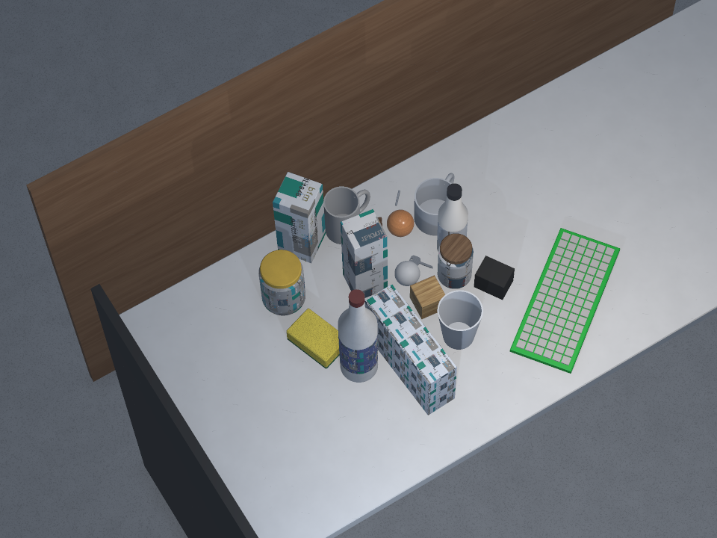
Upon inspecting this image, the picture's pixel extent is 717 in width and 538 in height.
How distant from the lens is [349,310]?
11.767 ft

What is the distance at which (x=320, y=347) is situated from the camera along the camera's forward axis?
12.456 ft

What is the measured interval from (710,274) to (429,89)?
892mm

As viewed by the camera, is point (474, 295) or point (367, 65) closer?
point (474, 295)

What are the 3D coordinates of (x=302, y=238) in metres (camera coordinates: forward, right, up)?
(3.848, -0.114, 0.061)

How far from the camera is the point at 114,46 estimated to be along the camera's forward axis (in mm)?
5143

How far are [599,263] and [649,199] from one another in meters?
0.197

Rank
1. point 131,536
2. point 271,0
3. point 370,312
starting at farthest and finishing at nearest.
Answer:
1. point 271,0
2. point 131,536
3. point 370,312

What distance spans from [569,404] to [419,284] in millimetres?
928

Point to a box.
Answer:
[494, 277]

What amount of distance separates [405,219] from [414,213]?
5.1cm

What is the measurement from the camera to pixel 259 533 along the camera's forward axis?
3.653 meters

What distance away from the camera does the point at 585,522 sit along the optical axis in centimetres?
448.5

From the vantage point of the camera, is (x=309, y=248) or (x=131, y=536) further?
(x=131, y=536)

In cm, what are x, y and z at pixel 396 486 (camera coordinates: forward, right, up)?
(369.4, 7.3, -42.2)

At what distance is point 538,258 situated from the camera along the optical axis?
12.875 feet

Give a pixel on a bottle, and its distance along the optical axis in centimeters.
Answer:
[452, 214], 378.5 centimeters

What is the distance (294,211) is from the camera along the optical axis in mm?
3757

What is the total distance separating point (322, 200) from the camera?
150.68 inches
